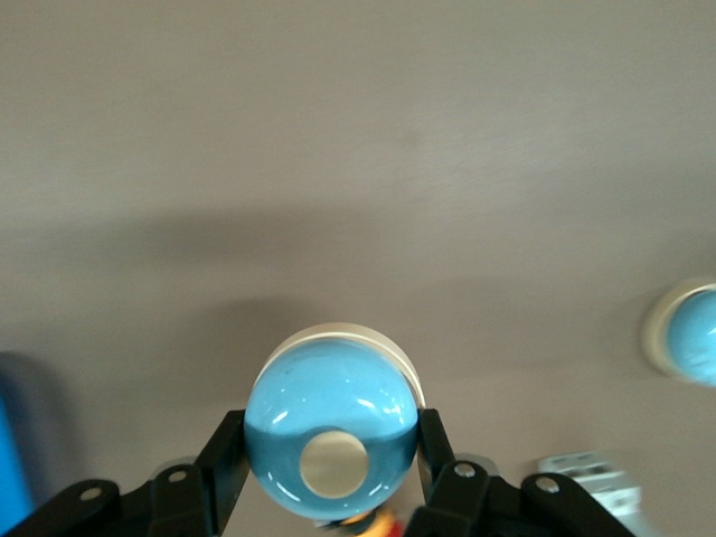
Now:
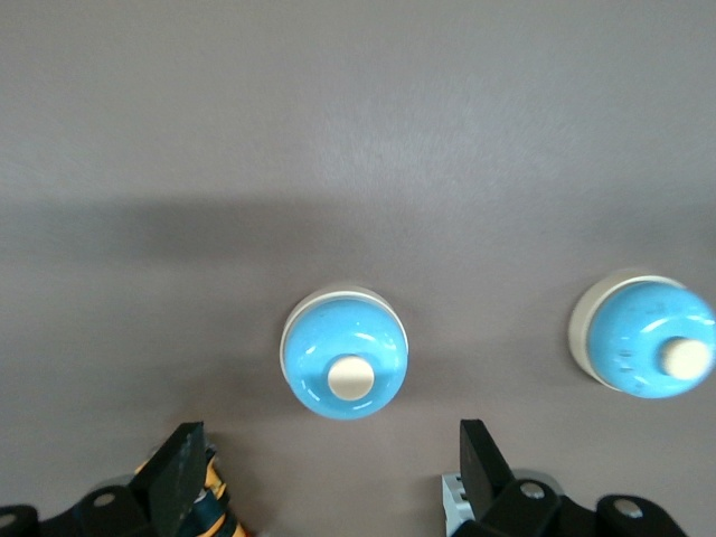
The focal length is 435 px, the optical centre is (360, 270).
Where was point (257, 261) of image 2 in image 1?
[391, 290]
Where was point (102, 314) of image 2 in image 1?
[267, 339]
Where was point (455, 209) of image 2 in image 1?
[548, 240]
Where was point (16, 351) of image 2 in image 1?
[200, 371]
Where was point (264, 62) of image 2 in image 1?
[395, 133]
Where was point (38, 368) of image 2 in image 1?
[217, 384]
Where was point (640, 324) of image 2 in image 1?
[708, 327]
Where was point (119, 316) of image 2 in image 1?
[280, 339]
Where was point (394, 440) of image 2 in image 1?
[502, 430]
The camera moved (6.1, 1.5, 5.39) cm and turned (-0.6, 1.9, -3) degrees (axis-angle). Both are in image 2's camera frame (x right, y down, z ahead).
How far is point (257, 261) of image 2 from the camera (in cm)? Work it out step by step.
Same point in image 1: (391, 290)
Lens distortion: small
Without the rotation = (391, 290) rotated by (0.6, -1.9, 3) degrees = (376, 287)
Parallax in x = 376 − 257 = 119 px
Pixels from centre = 376 − 360 = 16 px
Depth = (focal length × move right − pixels from centre × move ahead) / parallax = (435 × 6.1 − 16 × 5.39) / 119 = (2653.5 − 86.24) / 119 = 2567.26 / 119 = 21.6 cm
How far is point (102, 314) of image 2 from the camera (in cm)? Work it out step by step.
Same point in image 1: (267, 339)
Lens distortion: small
Without the rotation = (267, 339) rotated by (0.6, -1.9, 3) degrees = (249, 329)
Parallax in x = 249 − 102 = 147 px
Pixels from centre = 249 − 360 = -111 px
Depth = (focal length × move right − pixels from centre × move ahead) / parallax = (435 × 6.1 − (-111) × 5.39) / 147 = (2653.5 − (-598.29)) / 147 = 3251.79 / 147 = 22.1 cm
